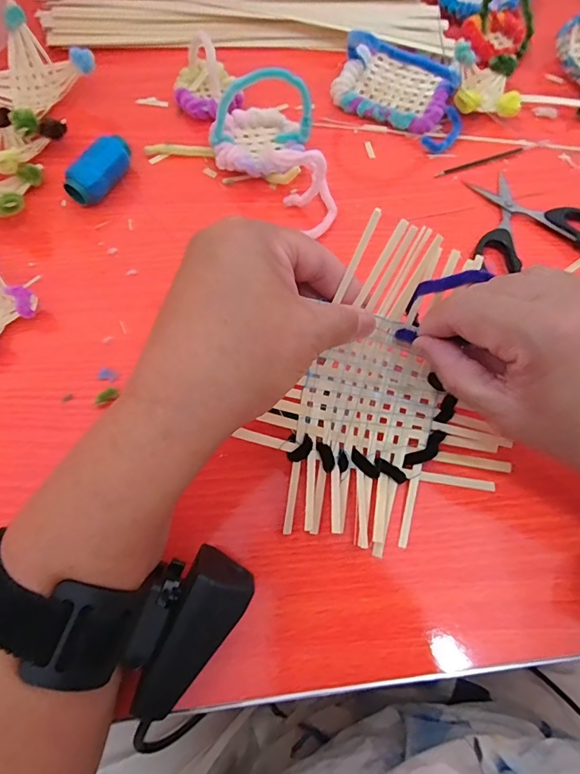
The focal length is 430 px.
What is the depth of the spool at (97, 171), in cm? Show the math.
Opposite edges: (126, 141), (71, 198)
True size ≈ 5.7 cm
Apparent size = √((126 − 71)² + (198 − 141)²) = 79 px
Depth = focal length × true size / apparent size = 430 × 5.7 / 79 = 31.0 cm
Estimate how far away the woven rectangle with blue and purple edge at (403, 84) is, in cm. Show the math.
Opposite edges: (336, 77), (462, 127)
True size ≈ 10.6 cm
Apparent size = √((462 − 336)² + (127 − 77)²) = 136 px
Depth = focal length × true size / apparent size = 430 × 10.6 / 136 = 33.5 cm
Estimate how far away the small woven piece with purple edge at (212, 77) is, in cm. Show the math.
Opposite edges: (197, 34), (240, 108)
True size ≈ 6.7 cm
Apparent size = √((240 − 197)² + (108 − 34)²) = 86 px
Depth = focal length × true size / apparent size = 430 × 6.7 / 86 = 33.5 cm
